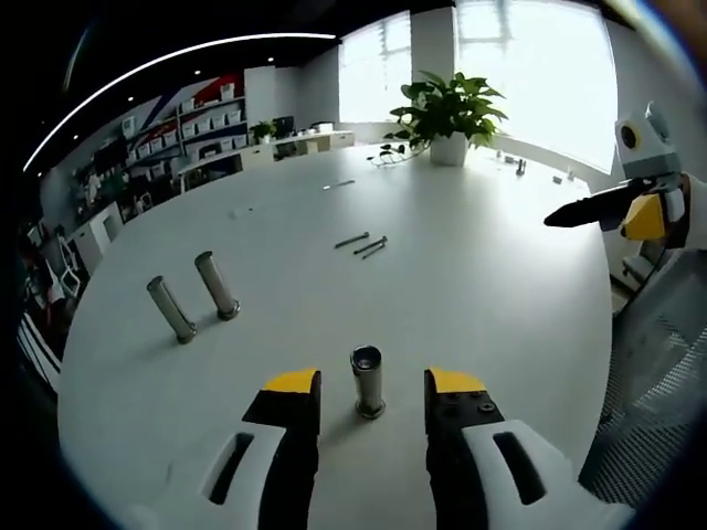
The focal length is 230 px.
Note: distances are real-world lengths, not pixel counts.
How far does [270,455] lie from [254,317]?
0.167 m

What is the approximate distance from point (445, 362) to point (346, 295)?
0.109m

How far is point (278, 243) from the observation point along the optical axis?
30.2 cm

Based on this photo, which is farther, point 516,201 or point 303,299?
point 516,201

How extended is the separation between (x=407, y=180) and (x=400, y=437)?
21.17 inches

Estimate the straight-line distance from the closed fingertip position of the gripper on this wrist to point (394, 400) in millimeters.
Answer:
36

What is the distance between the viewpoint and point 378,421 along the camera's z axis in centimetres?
12.4

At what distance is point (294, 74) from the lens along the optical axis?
3827 mm

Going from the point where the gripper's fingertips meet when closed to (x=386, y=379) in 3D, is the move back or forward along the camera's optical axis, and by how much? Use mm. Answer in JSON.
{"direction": "forward", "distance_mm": 33}

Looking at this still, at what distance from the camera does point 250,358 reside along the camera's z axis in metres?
0.159

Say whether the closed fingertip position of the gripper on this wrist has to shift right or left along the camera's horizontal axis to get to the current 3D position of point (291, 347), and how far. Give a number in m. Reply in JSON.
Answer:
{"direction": "left", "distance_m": 0.064}

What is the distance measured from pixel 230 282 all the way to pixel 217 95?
5.629 meters

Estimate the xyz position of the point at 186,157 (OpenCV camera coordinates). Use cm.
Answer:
(-365.5, -224.8, 321.5)

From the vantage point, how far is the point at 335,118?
375.4 centimetres

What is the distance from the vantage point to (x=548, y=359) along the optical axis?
143mm

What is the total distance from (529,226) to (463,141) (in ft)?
1.555

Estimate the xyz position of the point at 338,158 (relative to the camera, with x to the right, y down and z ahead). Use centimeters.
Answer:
(-11.6, -43.3, 83.6)

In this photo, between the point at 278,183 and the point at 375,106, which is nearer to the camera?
the point at 278,183

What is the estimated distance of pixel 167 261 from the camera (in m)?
0.281

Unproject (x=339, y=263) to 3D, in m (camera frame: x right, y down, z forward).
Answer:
(-0.032, -0.007, 0.261)

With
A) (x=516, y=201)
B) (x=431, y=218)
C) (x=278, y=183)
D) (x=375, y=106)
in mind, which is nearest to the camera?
(x=431, y=218)

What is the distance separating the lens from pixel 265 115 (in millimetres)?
4002

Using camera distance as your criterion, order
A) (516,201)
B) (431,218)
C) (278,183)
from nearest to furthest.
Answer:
(431,218) < (516,201) < (278,183)

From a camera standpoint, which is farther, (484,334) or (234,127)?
(234,127)

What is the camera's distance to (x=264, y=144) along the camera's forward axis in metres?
2.411

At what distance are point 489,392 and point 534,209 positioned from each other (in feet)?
1.537

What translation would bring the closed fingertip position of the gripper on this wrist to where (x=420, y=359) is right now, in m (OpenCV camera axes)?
(0.035, 0.008, 0.045)
